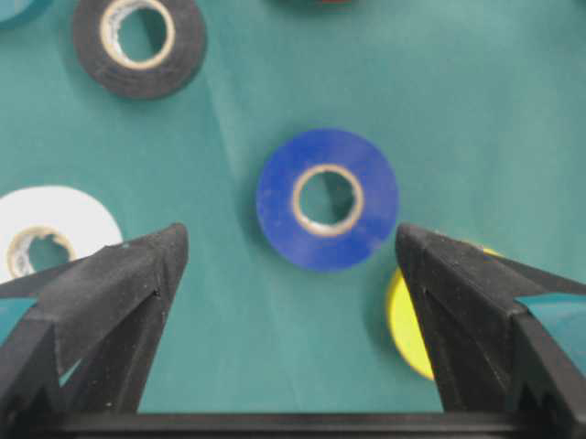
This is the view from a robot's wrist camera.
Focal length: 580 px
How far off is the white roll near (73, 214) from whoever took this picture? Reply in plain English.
The white roll near (73, 214) lies at roughly 0.305 metres from the camera.
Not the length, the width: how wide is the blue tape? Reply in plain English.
From the image, the width of the blue tape is estimated at 0.075 metres.
